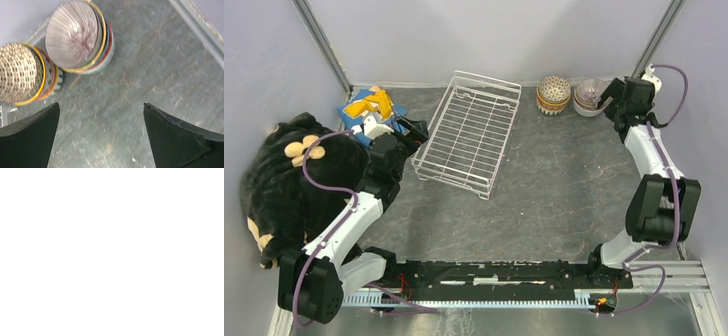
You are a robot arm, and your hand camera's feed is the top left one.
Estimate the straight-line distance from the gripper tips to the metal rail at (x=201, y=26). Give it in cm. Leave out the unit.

27.8

